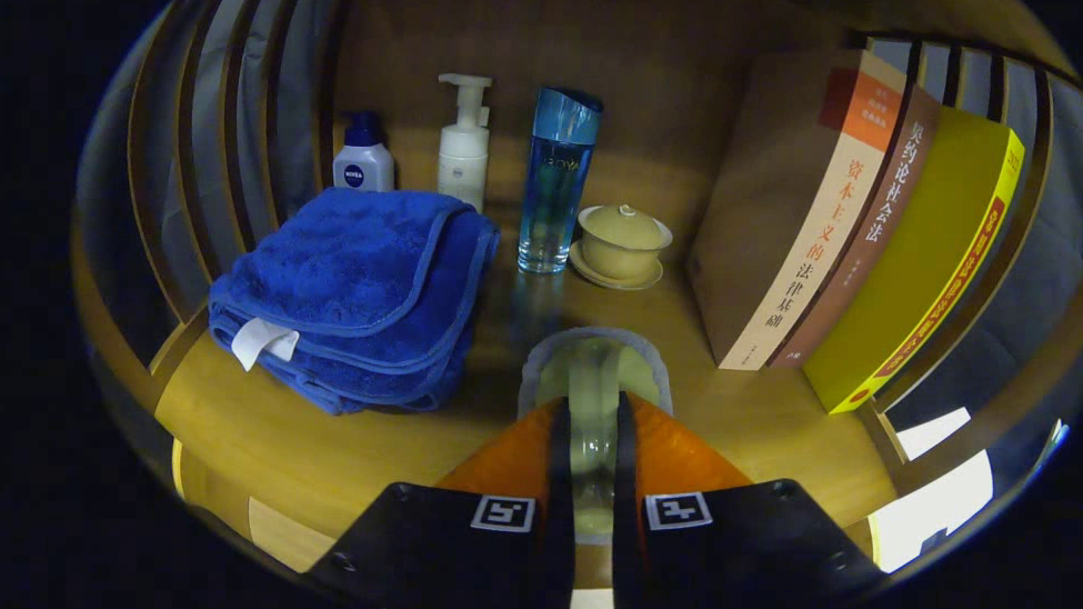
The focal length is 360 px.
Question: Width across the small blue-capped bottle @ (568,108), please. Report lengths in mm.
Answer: 45

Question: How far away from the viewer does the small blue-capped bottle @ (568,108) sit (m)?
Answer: 0.242

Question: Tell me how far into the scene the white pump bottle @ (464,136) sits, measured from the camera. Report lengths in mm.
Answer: 277

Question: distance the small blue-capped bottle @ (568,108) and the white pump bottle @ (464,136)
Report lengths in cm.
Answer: 9.6

